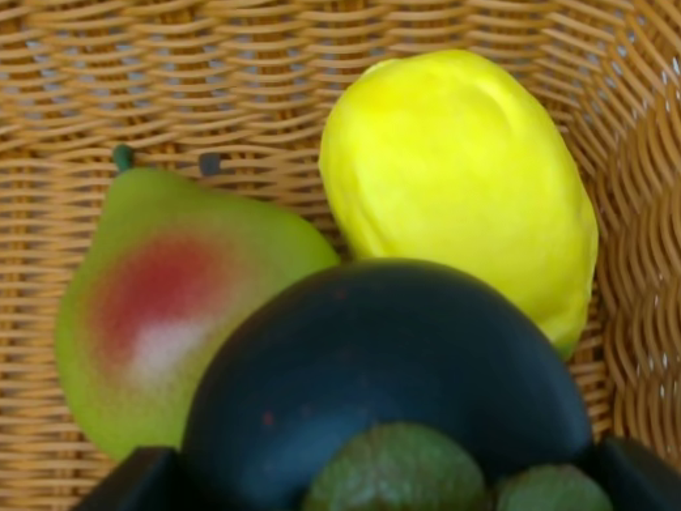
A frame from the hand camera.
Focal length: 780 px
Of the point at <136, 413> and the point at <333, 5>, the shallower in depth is the point at <136, 413>.
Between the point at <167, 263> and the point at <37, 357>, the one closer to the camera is the point at <167, 263>.
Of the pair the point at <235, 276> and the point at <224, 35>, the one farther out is the point at <224, 35>.
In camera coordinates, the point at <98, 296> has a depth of 187 mm.
